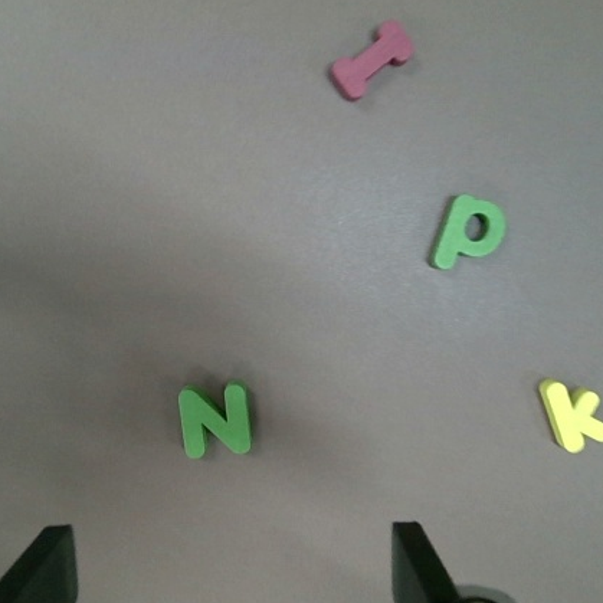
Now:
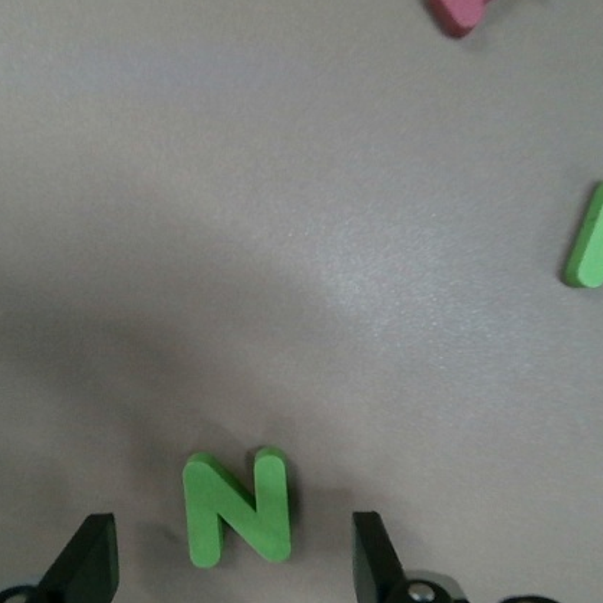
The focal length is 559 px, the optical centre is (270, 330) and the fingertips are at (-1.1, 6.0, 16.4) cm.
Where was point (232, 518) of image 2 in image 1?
[211, 426]
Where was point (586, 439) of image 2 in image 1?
[450, 371]
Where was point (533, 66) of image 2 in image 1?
[404, 119]
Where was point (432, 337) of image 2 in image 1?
[341, 304]
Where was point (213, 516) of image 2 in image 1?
[199, 425]
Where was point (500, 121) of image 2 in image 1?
[382, 157]
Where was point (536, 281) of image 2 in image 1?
[409, 264]
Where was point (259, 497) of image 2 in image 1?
[229, 412]
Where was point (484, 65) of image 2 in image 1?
[370, 119]
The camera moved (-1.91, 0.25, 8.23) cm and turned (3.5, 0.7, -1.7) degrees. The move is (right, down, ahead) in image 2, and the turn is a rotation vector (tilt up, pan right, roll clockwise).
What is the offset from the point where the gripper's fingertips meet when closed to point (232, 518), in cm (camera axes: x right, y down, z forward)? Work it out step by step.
In image 1: (211, 426)
Lens distortion: small
Corrected for the turn = (211, 426) rotated by (-3.5, -0.7, 1.7) degrees = (200, 460)
Shift in y = 460 − 518 = -58 px
Pixels from centre = 460 − 330 = 130 px
Depth = (focal length × move down − pixels from centre × move ahead) / shift = (559 × 0.25 − 130 × 8.23) / (-58) = (139.75 − 1069.9) / (-58) = -930.15 / (-58) = 16.0 cm
Right of the camera = (x − centre x) × depth / focal length = (232 − 270) × 16.0 / 559 = -1.1 cm
Down from the camera = (y − centre y) × depth / focal length = (518 − 330) × 16.0 / 559 = 5.4 cm
Offset = (right, down, depth) − fingertips = (-1.1, 5.4, 16.0) − (-1.1, 6.0, 16.4) = (0.0, -0.6, -0.4) cm
Between the fingers? yes
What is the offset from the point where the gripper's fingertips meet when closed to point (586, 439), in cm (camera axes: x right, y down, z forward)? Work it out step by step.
In image 1: (450, 371)
Lens distortion: small
Corrected for the turn = (450, 371) rotated by (-3.5, -0.7, 1.7) degrees = (442, 411)
Shift in x = 442 − 586 = -144 px
Pixels from centre = 442 − 270 = 172 px
Depth = (focal length × move right − pixels from centre × move ahead) / shift = (559 × (-1.91) − 172 × 8.23) / (-144) = (-1067.69 − 1415.56) / (-144) = -2483.25 / (-144) = 17.2 cm
Right of the camera = (x − centre x) × depth / focal length = (586 − 270) × 17.2 / 559 = 9.7 cm
Down from the camera = (y − centre y) × depth / focal length = (439 − 330) × 17.2 / 559 = 3.4 cm
Offset = (right, down, depth) − fingertips = (9.7, 3.4, 17.2) − (-1.1, 6.0, 16.4) = (10.8, -2.6, 0.8) cm
Between the fingers? no
